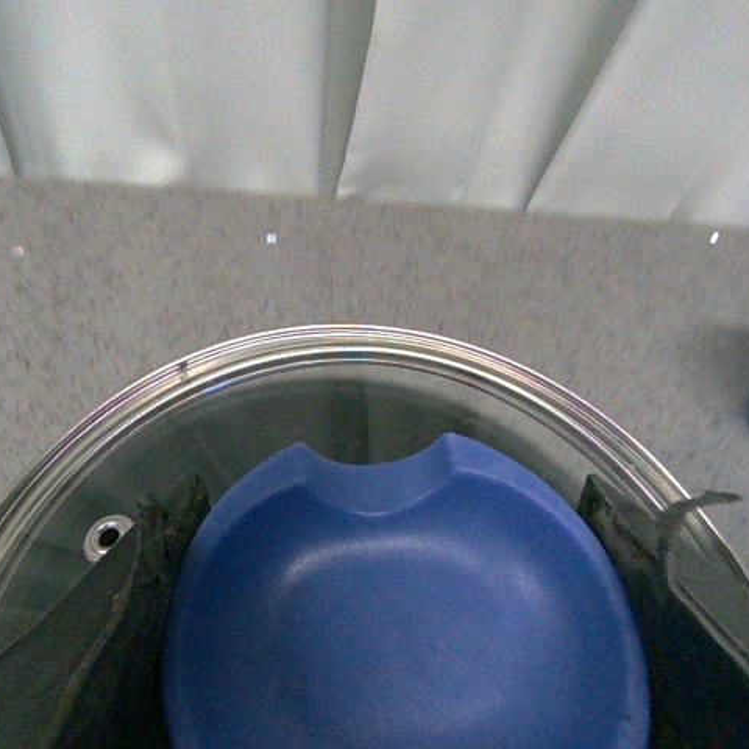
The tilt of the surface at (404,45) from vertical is 6 deg.
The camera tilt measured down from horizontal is 51 deg.
